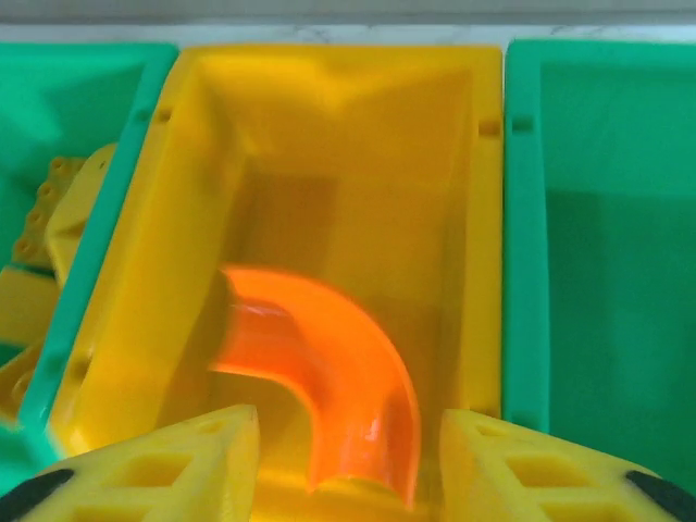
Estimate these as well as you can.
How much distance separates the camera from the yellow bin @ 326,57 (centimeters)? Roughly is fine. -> 15 cm
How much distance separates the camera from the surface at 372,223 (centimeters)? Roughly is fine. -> 21 cm
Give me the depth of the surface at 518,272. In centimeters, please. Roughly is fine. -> 12 cm
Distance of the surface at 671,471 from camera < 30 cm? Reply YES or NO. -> YES
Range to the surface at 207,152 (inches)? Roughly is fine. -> 7 in
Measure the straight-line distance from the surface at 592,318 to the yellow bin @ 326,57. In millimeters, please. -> 153 mm
